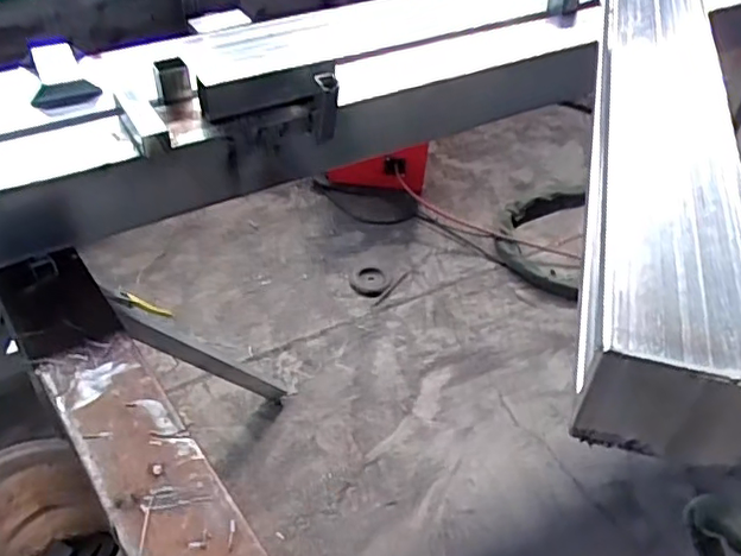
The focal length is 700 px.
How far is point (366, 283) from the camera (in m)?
1.62
